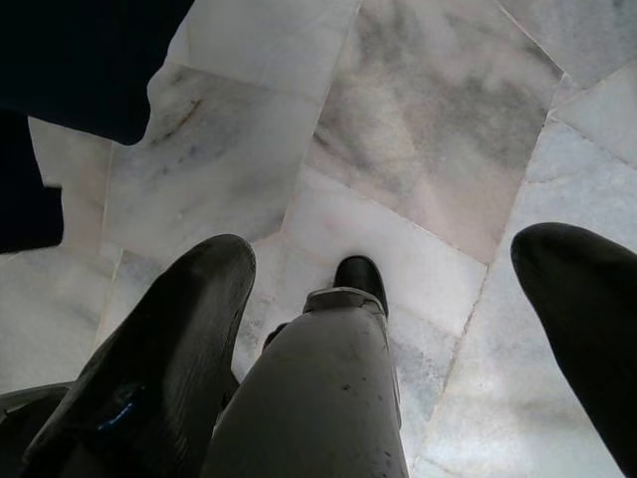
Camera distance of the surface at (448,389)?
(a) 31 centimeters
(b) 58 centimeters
b
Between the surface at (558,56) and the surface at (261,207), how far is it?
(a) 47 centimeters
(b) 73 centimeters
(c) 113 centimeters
a
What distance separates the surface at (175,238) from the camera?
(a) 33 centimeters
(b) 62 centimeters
b
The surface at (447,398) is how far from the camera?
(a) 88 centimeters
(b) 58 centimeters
b
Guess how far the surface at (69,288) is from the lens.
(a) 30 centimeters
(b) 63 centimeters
b
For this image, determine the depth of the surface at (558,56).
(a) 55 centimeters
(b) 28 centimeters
a
